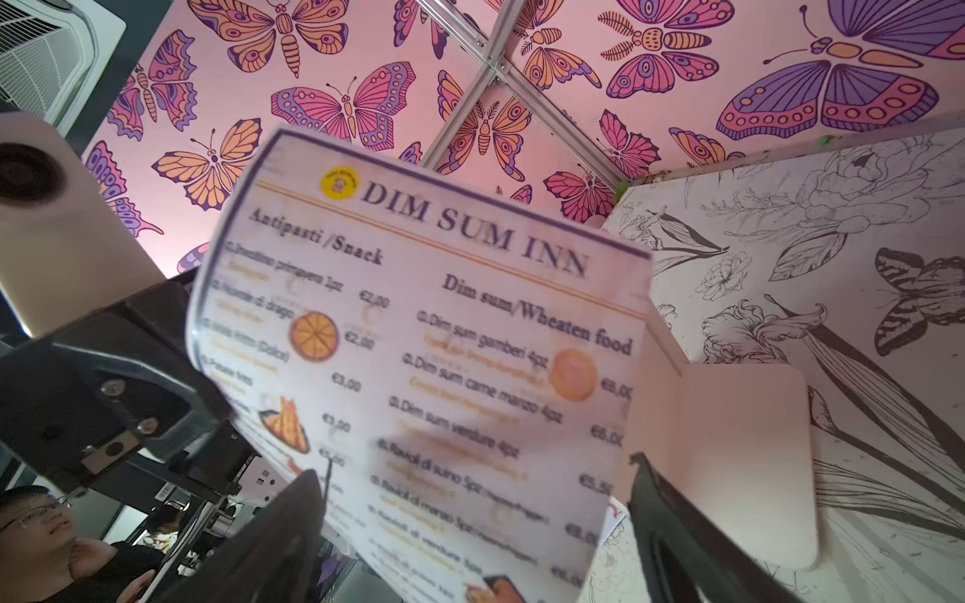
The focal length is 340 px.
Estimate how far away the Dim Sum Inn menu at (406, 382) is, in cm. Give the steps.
Real size ≈ 13.5 cm
Opposite edges: (188, 306), (620, 457)
Size in the image = √((620 − 188)² + (457 − 306)²) = 458 px
Depth = focal length × real size / size in the image = 340 × 13.5 / 458 = 10.0 cm
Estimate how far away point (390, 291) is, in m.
0.09
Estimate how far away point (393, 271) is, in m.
0.09
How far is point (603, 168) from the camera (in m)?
0.80
